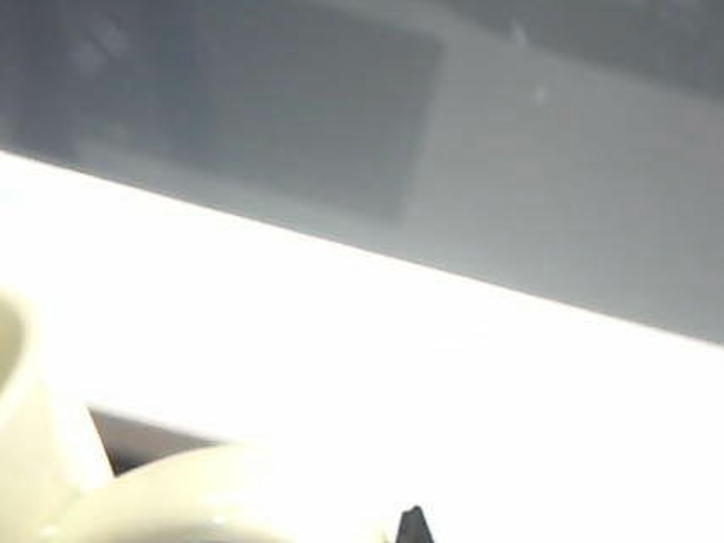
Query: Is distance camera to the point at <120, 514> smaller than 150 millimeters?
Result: yes
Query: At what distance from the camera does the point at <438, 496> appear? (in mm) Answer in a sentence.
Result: The point at <438, 496> sits about 423 millimeters away.
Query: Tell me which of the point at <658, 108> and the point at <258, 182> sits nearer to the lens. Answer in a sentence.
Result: The point at <658, 108> is the nearer one.
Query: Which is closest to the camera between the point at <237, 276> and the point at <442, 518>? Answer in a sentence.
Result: It looks like the point at <442, 518> is nearer.
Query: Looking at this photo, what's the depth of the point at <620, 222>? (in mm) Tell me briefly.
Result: Approximately 437 millimeters.
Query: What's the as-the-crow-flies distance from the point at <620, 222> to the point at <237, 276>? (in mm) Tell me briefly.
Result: roughly 231 millimeters
